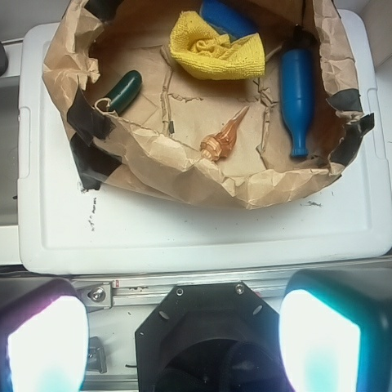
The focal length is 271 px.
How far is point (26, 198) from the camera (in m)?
0.30
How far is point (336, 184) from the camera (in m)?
0.28
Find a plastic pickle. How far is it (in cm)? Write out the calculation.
Location: (123, 91)
Edges: (116, 85), (133, 101)
Apparent span = √((133 − 116)² + (101 − 85)²) = 23 px
True span ≈ 2.4 cm
Distance from the camera = focal length × true span ÷ apparent span = 271 × 2.4 ÷ 23 = 28.3 cm
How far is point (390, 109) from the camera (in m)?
0.29
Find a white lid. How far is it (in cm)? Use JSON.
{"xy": [205, 234], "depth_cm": 28.5}
